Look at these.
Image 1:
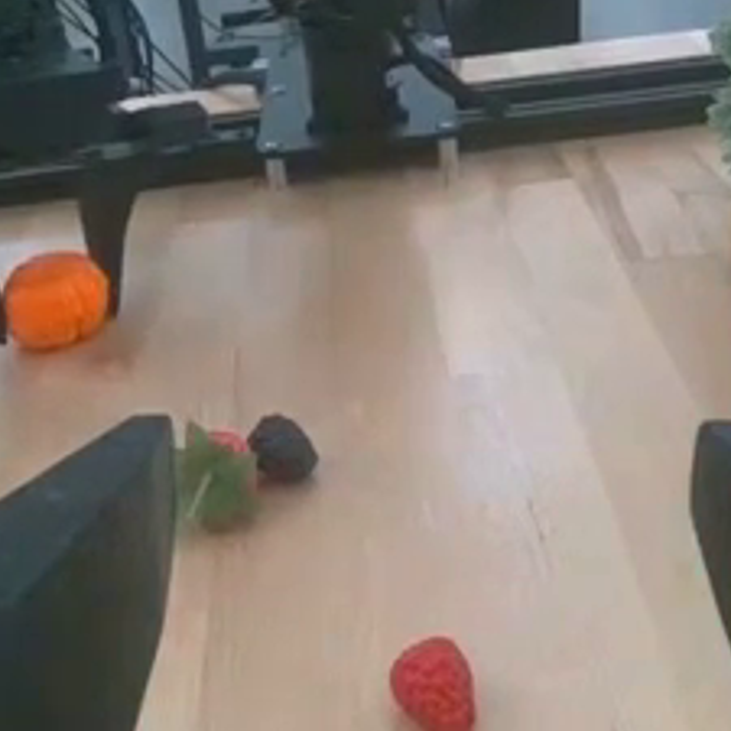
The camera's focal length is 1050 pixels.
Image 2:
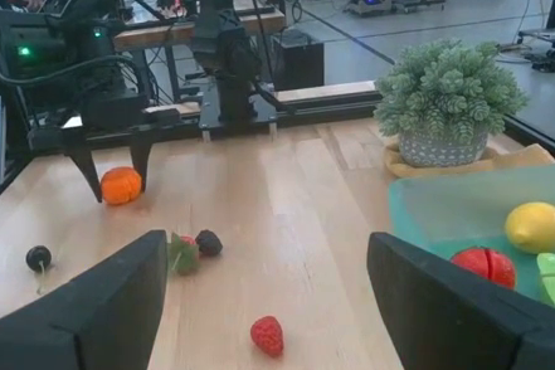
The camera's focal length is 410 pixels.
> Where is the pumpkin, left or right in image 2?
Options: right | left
left
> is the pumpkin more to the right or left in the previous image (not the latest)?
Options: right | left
left
